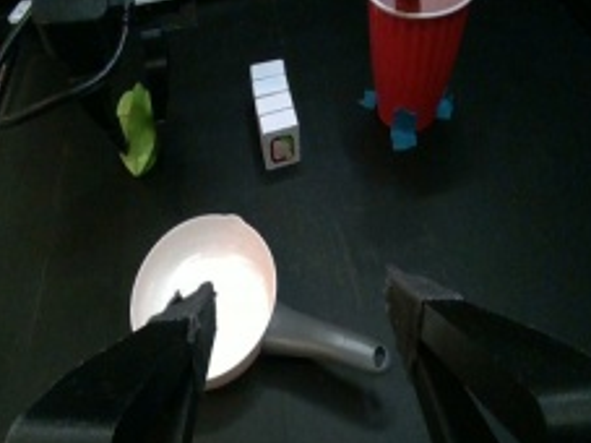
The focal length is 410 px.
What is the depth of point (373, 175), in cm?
41.8
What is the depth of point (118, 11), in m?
0.322
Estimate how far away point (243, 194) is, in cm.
42.9
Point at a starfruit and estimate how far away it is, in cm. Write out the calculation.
Position in the image: (136, 123)
Edges: (123, 130), (154, 127)
Size in the image = sqrt((154 - 123)**2 + (130 - 127)**2) = 31 px
Actual size ~ 3.4 cm
Depth = focal length * actual size / size in the image = 410 * 3.4 / 31 = 45.0 cm
